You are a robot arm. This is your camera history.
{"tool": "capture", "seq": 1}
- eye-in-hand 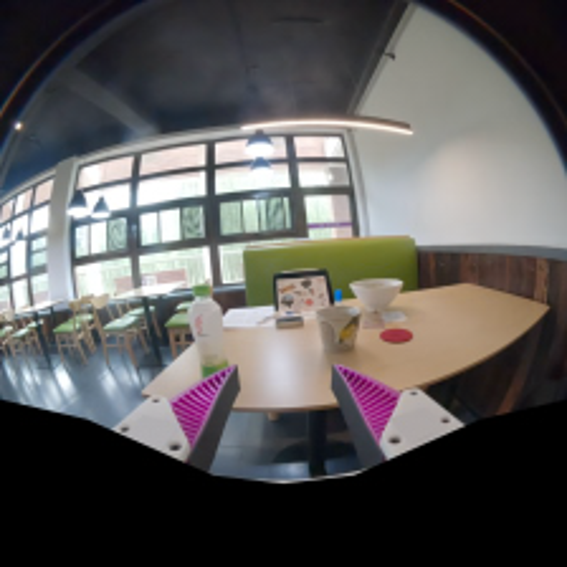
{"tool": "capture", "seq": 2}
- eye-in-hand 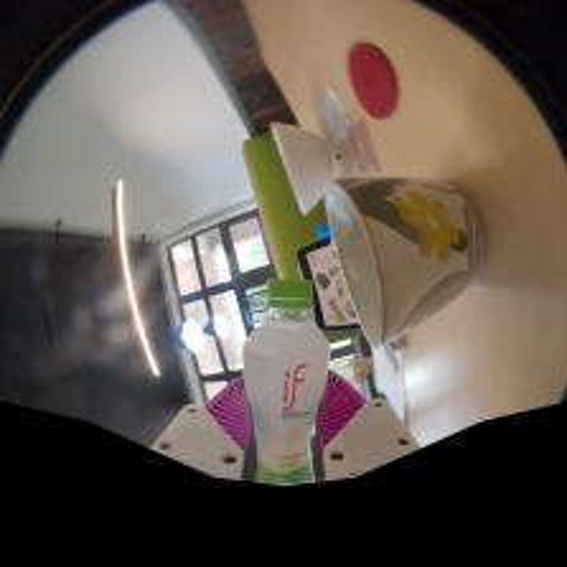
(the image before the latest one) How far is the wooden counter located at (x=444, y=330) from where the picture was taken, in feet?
1.5 ft.
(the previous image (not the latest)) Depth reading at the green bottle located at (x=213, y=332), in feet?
1.2 ft.
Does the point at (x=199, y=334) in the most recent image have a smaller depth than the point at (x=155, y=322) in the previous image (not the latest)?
Yes.
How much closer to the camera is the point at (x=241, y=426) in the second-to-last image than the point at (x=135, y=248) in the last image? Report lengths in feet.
5.1 ft.
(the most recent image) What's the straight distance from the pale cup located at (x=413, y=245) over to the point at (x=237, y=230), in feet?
11.0 ft.
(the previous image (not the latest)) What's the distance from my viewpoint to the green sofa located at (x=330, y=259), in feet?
4.9 ft.
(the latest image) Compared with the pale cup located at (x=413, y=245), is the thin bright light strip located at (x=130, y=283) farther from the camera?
Yes.
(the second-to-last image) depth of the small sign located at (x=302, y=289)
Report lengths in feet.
3.1 ft.
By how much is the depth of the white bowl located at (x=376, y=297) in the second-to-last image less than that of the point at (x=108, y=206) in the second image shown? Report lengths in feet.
2.9 ft.
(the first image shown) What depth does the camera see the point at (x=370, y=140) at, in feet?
7.8 ft.
